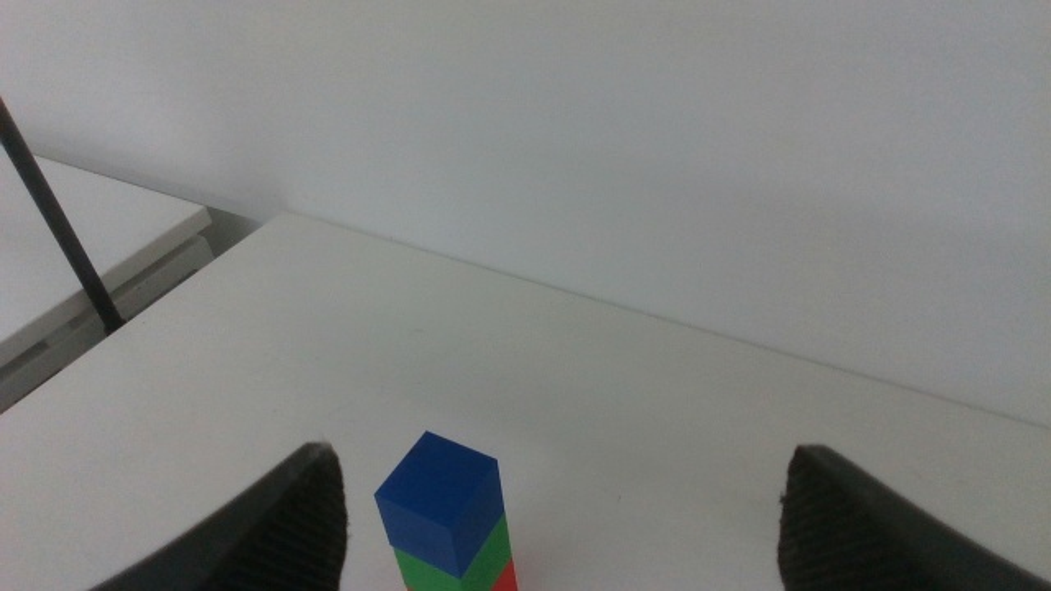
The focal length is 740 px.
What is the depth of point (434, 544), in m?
0.39
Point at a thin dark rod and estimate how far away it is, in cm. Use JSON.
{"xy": [59, 214], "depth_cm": 75.0}
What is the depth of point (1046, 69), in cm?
45.2
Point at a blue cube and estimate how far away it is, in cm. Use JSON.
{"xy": [439, 496], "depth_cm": 38.9}
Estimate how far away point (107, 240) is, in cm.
90.2
